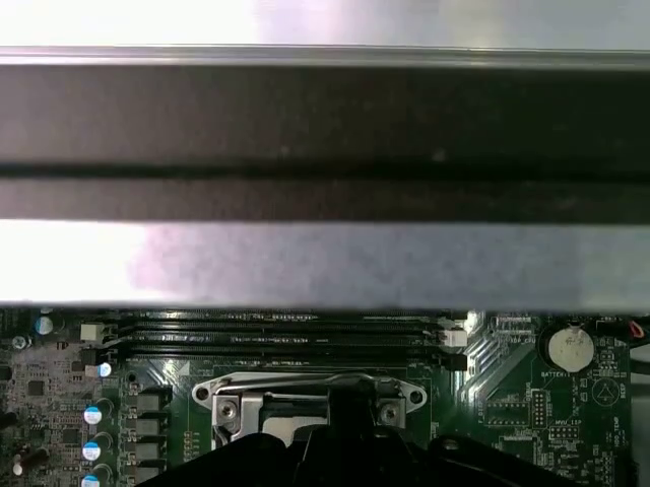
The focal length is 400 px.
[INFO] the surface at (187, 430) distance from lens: 178 mm.
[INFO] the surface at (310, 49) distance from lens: 201 mm.
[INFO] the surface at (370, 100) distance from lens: 30 mm.
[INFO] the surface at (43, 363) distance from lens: 180 mm.
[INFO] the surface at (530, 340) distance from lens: 180 mm.
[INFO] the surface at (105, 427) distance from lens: 178 mm.
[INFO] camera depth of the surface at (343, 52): 201 mm.
